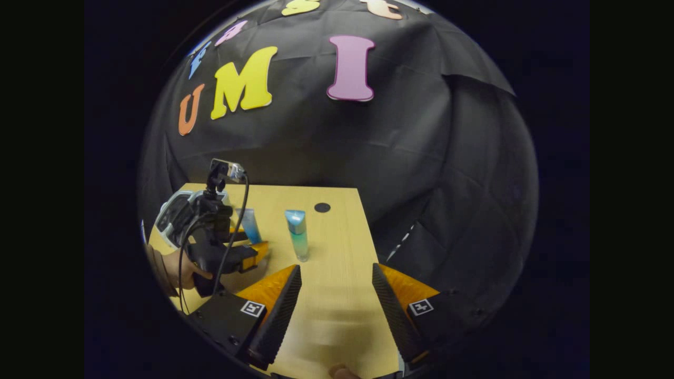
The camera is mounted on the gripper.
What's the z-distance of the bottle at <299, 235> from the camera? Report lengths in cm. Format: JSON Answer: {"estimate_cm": 30.6}
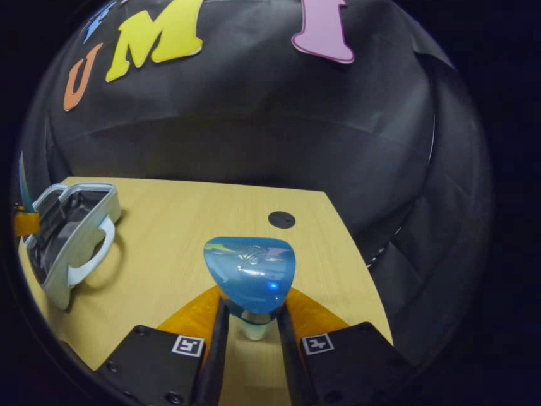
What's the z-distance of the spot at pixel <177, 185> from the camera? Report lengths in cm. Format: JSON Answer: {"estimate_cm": 48.8}
